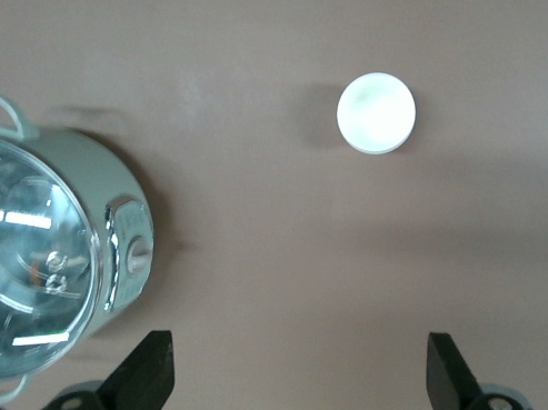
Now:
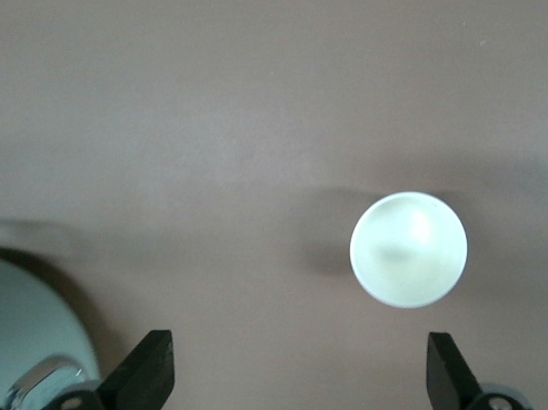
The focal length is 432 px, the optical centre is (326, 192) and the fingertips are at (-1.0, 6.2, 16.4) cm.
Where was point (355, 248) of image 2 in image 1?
[341, 111]
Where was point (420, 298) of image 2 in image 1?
[385, 147]
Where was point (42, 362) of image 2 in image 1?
[120, 196]
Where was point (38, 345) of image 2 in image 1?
[115, 184]
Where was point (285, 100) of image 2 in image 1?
[289, 16]
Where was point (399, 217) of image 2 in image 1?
[371, 95]
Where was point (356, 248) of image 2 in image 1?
[341, 111]
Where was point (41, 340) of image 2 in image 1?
[116, 182]
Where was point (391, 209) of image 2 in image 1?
[365, 88]
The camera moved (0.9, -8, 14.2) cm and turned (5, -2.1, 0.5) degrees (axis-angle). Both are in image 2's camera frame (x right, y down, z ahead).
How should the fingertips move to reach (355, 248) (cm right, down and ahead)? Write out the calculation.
In image 1: (341, 111)
Lens distortion: small
Corrected for the turn = (341, 111) rotated by (-5, 2.1, -0.5) degrees = (356, 149)
Shift in y = 149 − 248 = -99 px
Pixels from centre = 149 − 192 = -43 px
Depth = (focal length × move down − pixels from centre × move ahead) / shift = (432 × (-8) − (-43) × 14.2) / (-99) = (-3456 − (-610.6)) / (-99) = -2845.4 / (-99) = 28.7 cm
Right of the camera = (x − centre x) × depth / focal length = (355 − 326) × 28.7 / 432 = 1.9 cm
Down from the camera = (y − centre y) × depth / focal length = (248 − 192) × 28.7 / 432 = 3.7 cm
Offset = (right, down, depth) − fingertips = (1.9, 3.7, 28.7) − (-1.0, 6.2, 16.4) = (2.9, -2.5, 12.3) cm
Between the fingers? no
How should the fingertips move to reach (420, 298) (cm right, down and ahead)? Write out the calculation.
In image 1: (385, 147)
Lens distortion: small
Corrected for the turn = (385, 147) rotated by (-5, 2.1, -0.5) degrees = (401, 184)
Shift in y = 184 − 298 = -114 px
Pixels from centre = 184 − 192 = -8 px
Depth = (focal length × move down − pixels from centre × move ahead) / shift = (432 × (-8) − (-8) × 14.2) / (-114) = (-3456 − (-113.6)) / (-114) = -3342.4 / (-114) = 29.3 cm
Right of the camera = (x − centre x) × depth / focal length = (420 − 326) × 29.3 / 432 = 6.4 cm
Down from the camera = (y − centre y) × depth / focal length = (298 − 192) × 29.3 / 432 = 7.2 cm
Offset = (right, down, depth) − fingertips = (6.4, 7.2, 29.3) − (-1.0, 6.2, 16.4) = (7.4, 1.0, 12.9) cm
Between the fingers? no
